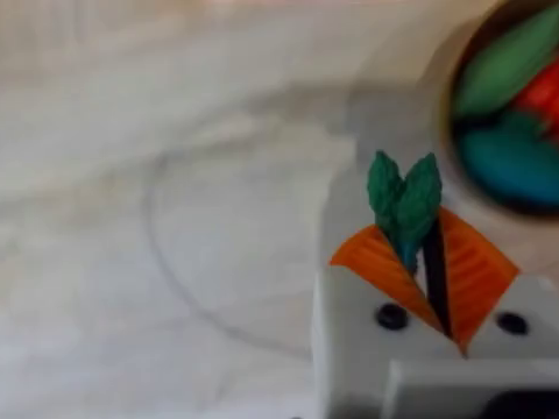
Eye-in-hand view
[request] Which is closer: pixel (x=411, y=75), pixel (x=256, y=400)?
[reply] Pixel (x=411, y=75)
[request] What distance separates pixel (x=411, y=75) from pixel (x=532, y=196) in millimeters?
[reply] Approx. 141 millimeters
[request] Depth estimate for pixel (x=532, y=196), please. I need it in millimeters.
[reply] Approx. 245 millimeters
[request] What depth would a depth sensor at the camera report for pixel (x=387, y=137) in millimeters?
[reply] Approx. 343 millimeters
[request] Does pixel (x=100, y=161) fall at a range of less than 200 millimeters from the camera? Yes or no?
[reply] No
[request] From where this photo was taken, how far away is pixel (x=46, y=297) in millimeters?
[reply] Approx. 407 millimeters
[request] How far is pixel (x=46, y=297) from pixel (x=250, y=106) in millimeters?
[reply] Approx. 262 millimeters
